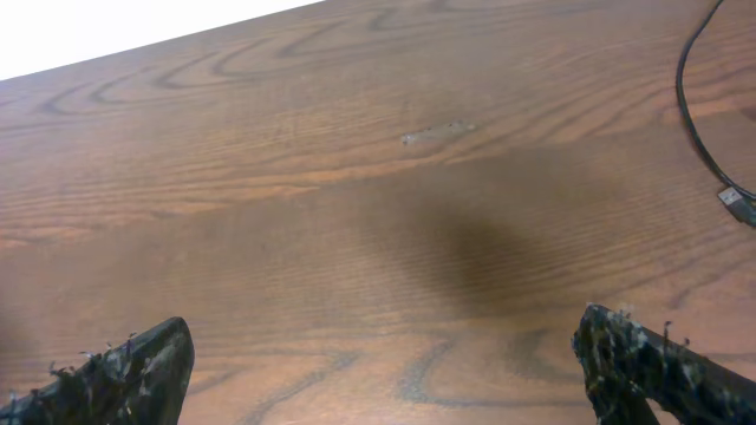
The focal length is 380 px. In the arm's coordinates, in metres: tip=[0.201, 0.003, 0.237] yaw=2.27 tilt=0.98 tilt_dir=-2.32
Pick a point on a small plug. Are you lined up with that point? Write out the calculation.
Small plug: at (738, 204)
Spot straight below the gripper: (431, 412)
Error right in the picture ~ 0.279 m
Error up in the picture ~ 0.159 m
Picture right, in the arm's axes = (cos(yaw), sin(yaw)) = (cos(2.27), sin(2.27)) = (-0.644, 0.765)
Picture up, in the arm's axes = (-sin(yaw), cos(yaw)) = (-0.765, -0.644)
Move = error right * picture right + error up * picture up = 0.279 * (-0.644, 0.765) + 0.159 * (-0.765, -0.644) = (-0.301, 0.111) m
New position = tip + move = (0.201, 0.003) + (-0.301, 0.111) = (-0.100, 0.114) m
Length of the move = sqrt((-0.301)**2 + 0.111**2) = 0.321 m
Lined up (within 0.02 m)? 0.321 >= 0.02, so no
